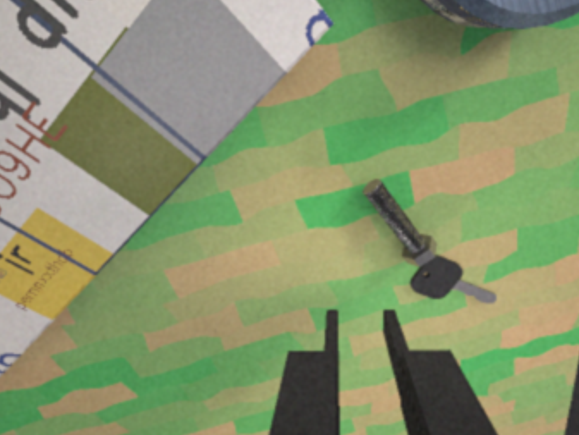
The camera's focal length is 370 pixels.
[request] I'd like the distance from the camera to the key at <445, 281>.
[reply] Approx. 19.4 cm
[request] Can you measure the bolt at <401, 226> to the key at <445, 281>?
[reply] Approx. 5.4 cm
[request] Distance, the surface at <368, 35> to the surface at <255, 212>?
[reply] Approx. 8.8 cm
[request] I'd like the distance from the camera to the bolt at <401, 226>.
[reply] Approx. 16.7 cm
